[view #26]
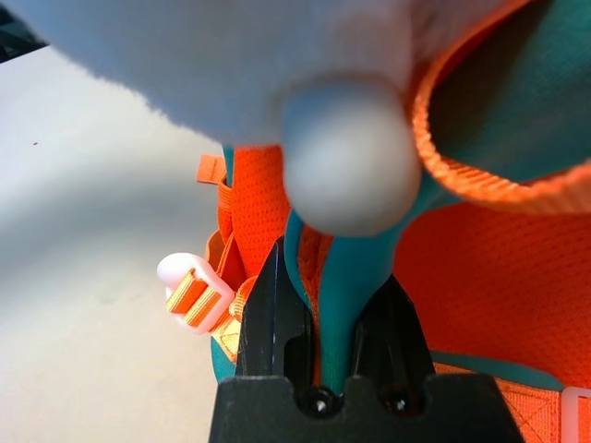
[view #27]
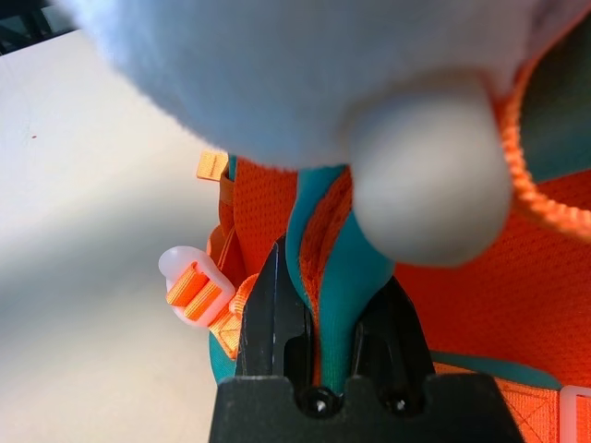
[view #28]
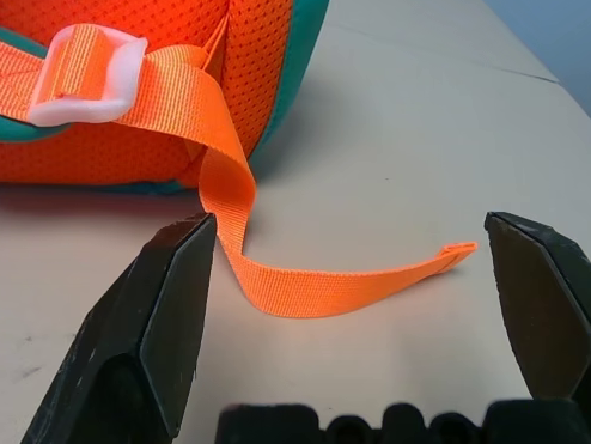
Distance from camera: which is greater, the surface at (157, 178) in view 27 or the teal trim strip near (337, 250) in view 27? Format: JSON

{"estimate": "surface at (157, 178) in view 27"}

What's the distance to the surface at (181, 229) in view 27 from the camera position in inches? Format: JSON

{"estimate_in": 11.3}

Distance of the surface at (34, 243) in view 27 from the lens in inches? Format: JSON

{"estimate_in": 11.2}

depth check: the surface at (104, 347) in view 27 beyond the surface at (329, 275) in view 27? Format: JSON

{"estimate": true}

